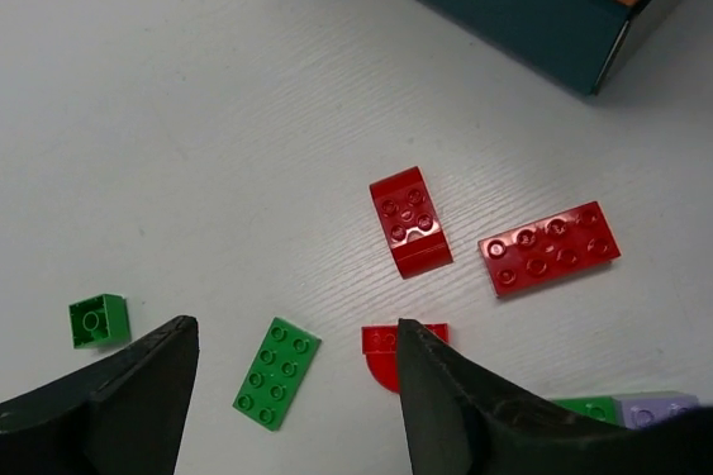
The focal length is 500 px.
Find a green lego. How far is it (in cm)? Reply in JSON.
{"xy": [277, 370], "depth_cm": 30.8}
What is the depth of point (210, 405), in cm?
32.8
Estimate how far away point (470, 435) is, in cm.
7.9
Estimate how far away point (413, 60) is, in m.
0.32
